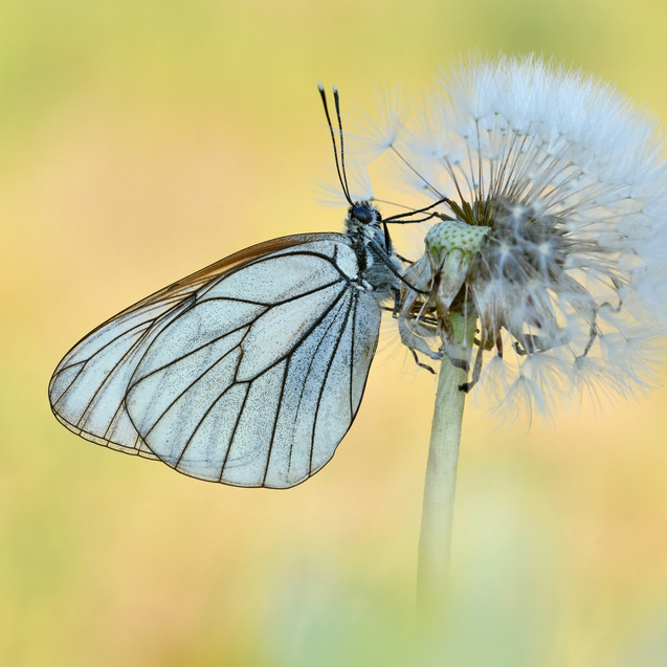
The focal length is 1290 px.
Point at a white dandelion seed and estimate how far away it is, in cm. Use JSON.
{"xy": [549, 232], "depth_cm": 12.0}
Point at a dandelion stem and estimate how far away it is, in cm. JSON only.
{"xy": [444, 464], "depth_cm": 11.0}
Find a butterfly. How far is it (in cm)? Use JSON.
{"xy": [243, 356], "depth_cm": 14.1}
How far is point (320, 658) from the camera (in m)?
0.092
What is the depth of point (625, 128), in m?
0.121
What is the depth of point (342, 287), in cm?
13.7
